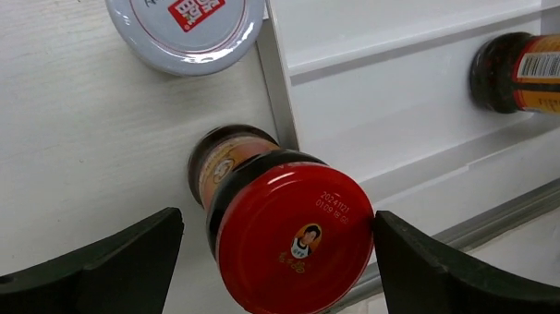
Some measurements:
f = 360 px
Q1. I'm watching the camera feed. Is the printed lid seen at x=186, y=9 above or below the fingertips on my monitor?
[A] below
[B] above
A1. B

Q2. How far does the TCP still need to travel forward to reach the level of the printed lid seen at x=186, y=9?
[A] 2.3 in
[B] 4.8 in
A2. A

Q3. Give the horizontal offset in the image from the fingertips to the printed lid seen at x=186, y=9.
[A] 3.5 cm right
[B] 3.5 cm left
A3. B

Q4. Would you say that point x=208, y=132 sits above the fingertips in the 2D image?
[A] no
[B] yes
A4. B

